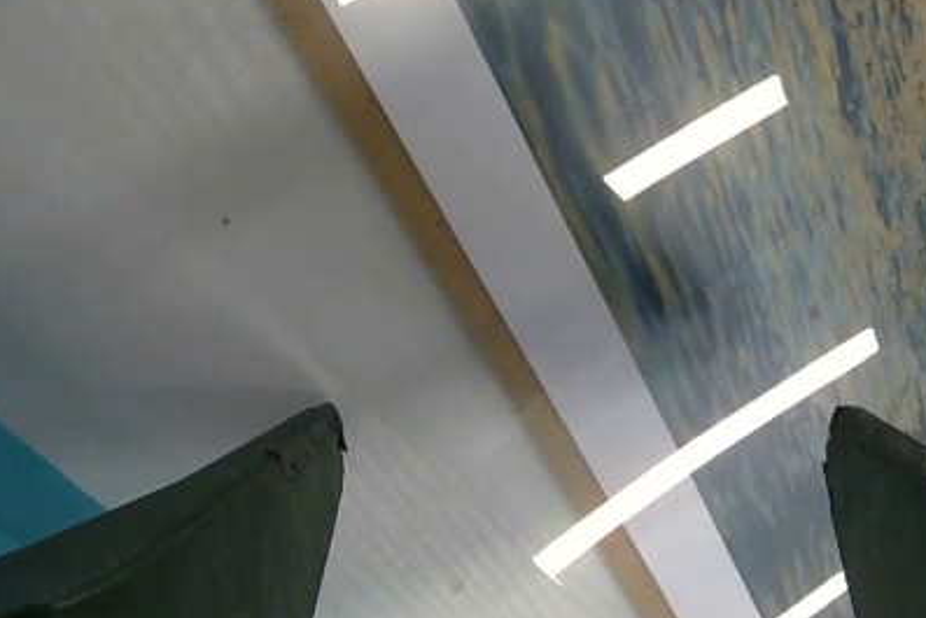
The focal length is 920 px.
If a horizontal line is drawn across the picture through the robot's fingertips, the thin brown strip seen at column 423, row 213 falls above it.
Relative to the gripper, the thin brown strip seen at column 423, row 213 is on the left.
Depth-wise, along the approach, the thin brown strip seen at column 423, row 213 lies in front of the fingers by 2 centimetres.
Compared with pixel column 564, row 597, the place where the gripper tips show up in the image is higher.
